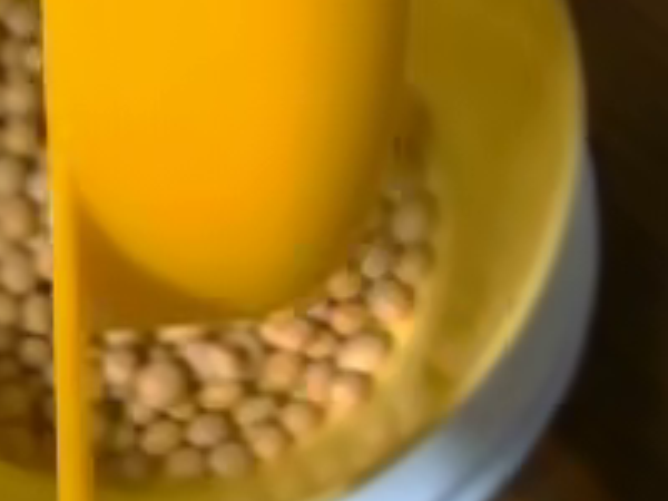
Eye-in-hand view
Q: Estimate how far the spot at (265, 158) lies from the bright yellow scoop at (222, 35) in the physical scene. (Unit: centimeters)
A: 1.1
Q: Which lies at a shorter distance from the camera: the spot at (1, 499) or the bright yellow scoop at (222, 35)?
A: bright yellow scoop at (222, 35)
Q: From the spot at (235, 485), how far is the spot at (138, 35) (centimeters)?
A: 8.9
Q: How far is the spot at (138, 285) from me, looking through this camera (centimeters)?
A: 10.0
